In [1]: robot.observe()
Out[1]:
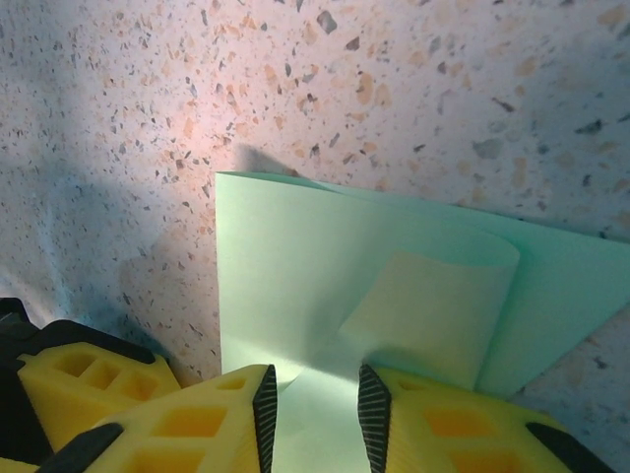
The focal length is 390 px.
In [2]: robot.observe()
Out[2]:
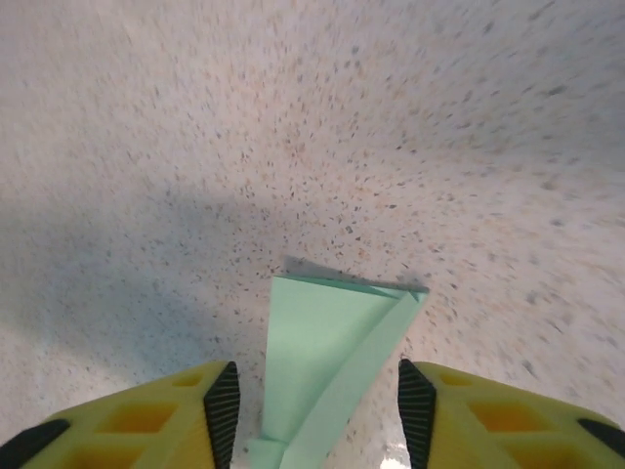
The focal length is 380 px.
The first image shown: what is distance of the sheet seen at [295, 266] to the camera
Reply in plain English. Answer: About 3.7 in from the camera.
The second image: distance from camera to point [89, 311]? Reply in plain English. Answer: It's roughly 13.3 in from the lens.
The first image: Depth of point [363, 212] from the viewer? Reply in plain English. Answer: Roughly 3.2 in from the viewpoint.
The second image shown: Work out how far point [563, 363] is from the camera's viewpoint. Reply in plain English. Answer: Close to 6.7 in.
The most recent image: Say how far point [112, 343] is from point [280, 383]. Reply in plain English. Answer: Close to 6.7 in.
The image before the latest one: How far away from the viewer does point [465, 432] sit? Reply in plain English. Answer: 2.7 in or so.
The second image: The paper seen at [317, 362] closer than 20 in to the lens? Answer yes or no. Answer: yes
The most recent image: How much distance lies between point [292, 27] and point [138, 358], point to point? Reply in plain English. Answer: roughly 10.7 in
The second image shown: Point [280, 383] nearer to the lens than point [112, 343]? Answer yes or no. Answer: yes
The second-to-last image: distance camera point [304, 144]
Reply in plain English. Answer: Approximately 3.4 in.
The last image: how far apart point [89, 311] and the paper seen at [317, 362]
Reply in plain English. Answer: I'd say 9.0 in.
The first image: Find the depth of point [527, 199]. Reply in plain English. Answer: I'd say 2.5 in.
